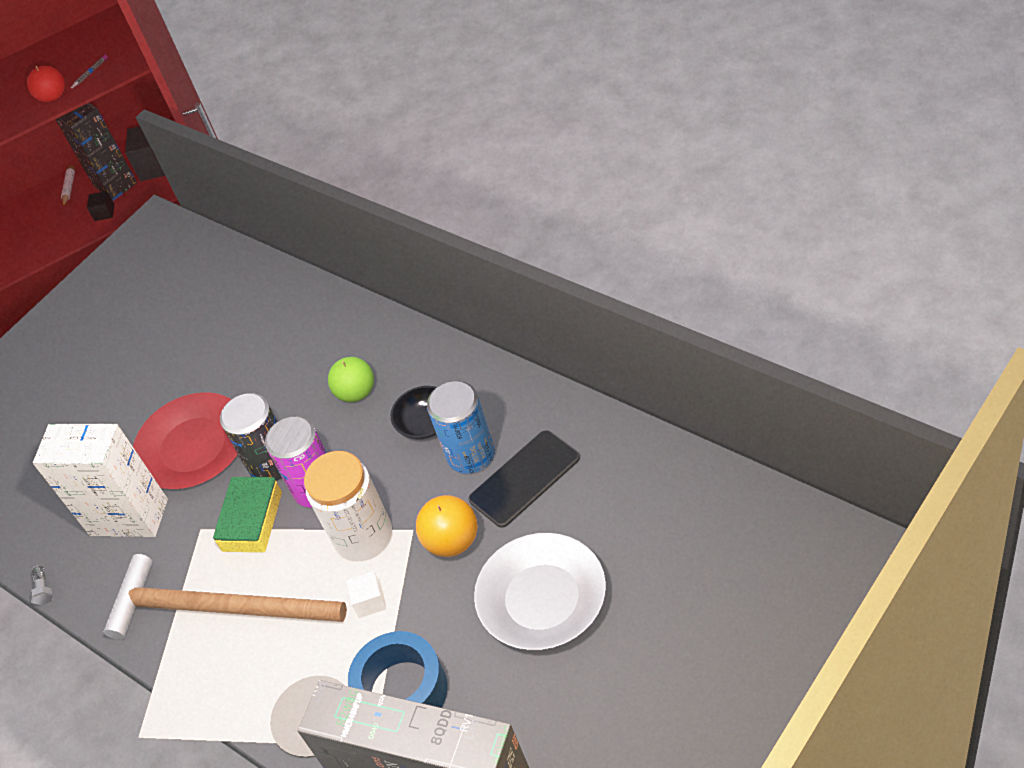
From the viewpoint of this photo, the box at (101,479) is 1.7 m away.
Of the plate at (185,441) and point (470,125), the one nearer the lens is the plate at (185,441).
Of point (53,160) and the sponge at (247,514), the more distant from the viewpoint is point (53,160).
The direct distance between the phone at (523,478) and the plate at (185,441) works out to 0.5 m.
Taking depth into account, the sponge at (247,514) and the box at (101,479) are 0.2 m apart.
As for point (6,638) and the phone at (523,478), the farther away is point (6,638).
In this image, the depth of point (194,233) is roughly 2.2 m.
